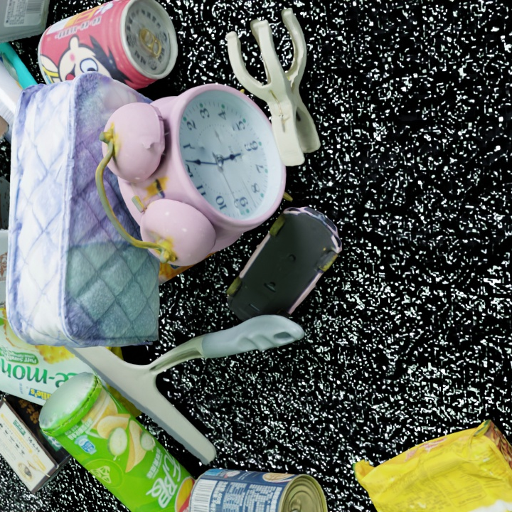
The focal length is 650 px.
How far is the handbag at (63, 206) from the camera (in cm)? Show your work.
Edge pixels: (85, 72), (85, 347)
True span: about 20.5 cm
Span in the image = 347 - 72 = 275 px
Depth = focal length * true span / span in the image = 650 * 20.5 / 275 = 48.5 cm
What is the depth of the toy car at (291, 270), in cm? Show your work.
Edge pixels: (320, 212), (244, 320)
True span: about 10.3 cm
Span in the image = sqrt((320 - 244)^2 + (320 - 212)^2) = 132 px
Depth = focal length * true span / span in the image = 650 * 10.3 / 132 = 50.7 cm
